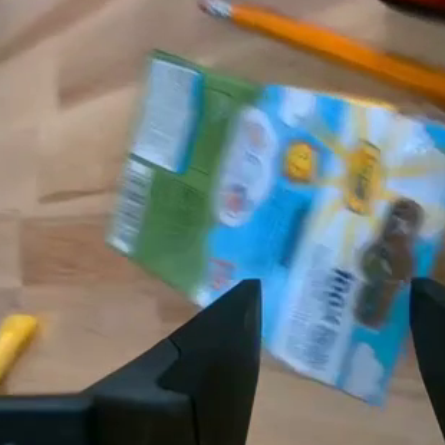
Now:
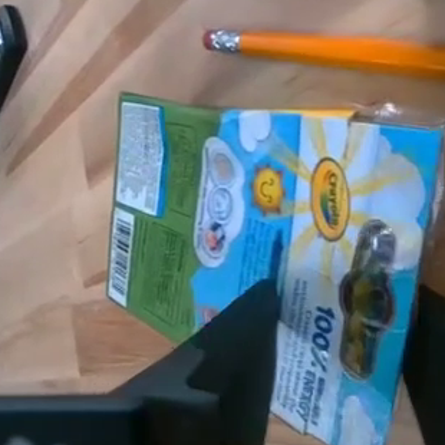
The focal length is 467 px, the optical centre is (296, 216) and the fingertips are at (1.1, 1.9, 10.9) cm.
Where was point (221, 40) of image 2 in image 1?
[217, 8]
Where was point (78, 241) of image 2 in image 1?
[39, 161]
